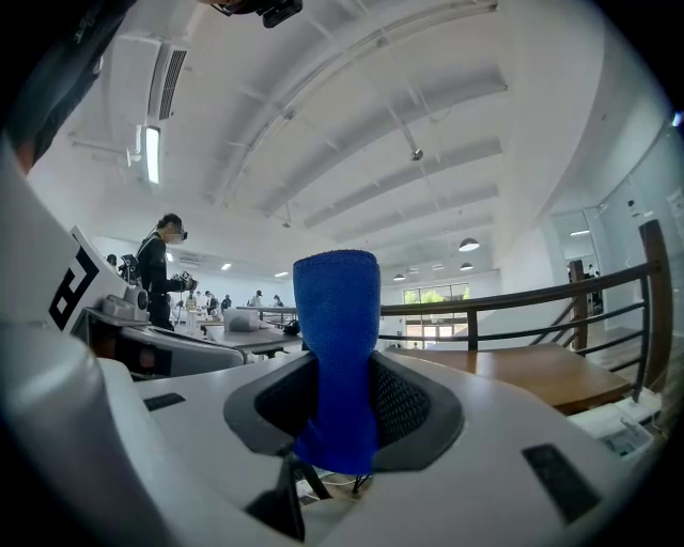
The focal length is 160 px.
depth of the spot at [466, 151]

about 2.260 m

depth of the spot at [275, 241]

about 4.852 m

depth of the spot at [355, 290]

about 0.095 m

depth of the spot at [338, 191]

about 3.600 m

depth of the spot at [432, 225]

about 4.522 m

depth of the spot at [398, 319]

about 7.102 m

